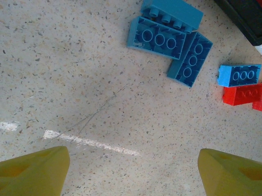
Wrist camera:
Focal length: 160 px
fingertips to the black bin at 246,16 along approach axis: 6.1 in.
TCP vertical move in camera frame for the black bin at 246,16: Up.
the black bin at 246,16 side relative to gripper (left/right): Right.
